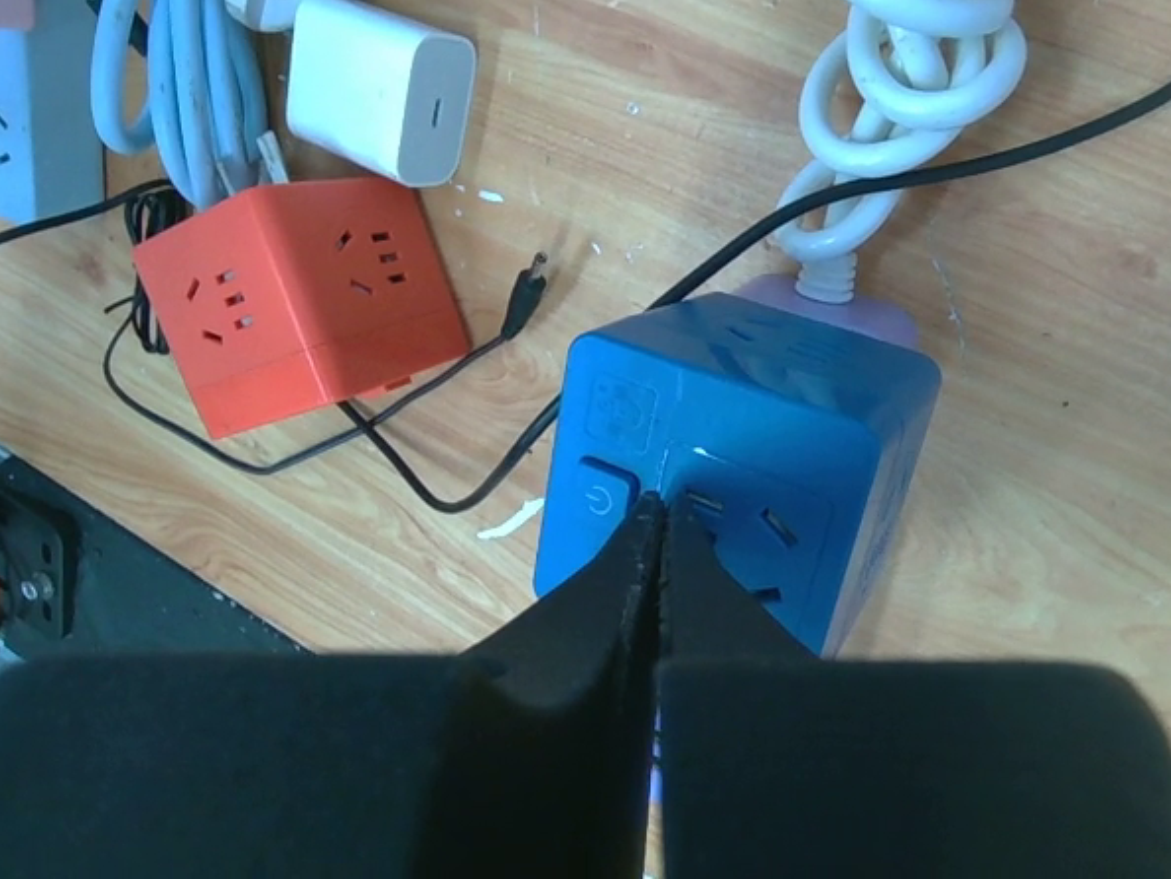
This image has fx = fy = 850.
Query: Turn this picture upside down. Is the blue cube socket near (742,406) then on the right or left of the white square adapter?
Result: Left
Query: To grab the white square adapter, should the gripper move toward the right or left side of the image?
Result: Left
